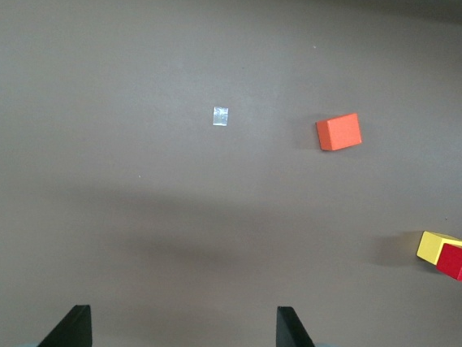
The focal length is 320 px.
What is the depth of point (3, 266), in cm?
57.2
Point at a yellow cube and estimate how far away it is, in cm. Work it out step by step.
Pixel: (432, 241)
Edge pixels: (434, 264), (443, 235)
Apparent span = √((443 − 434)² + (264 − 235)²) = 30 px
Actual span ≈ 5.4 cm
Distance from the camera = focal length × actual span ÷ apparent span = 320 × 5.4 ÷ 30 = 57.6 cm
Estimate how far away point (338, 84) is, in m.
0.529
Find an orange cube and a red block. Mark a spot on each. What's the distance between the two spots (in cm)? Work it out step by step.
Orange cube: pixel (340, 132), depth ≈ 49.6 cm
Red block: pixel (450, 260), depth ≈ 51.1 cm
Offset across the image ≈ 27.9 cm
Depth offset = 51.1 − 49.6 = 1.5 cm
Total distance = √(offset across the image² + depth offset²) = √(27.9² + 1.5²) = 27.9 cm
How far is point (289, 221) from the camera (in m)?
0.569
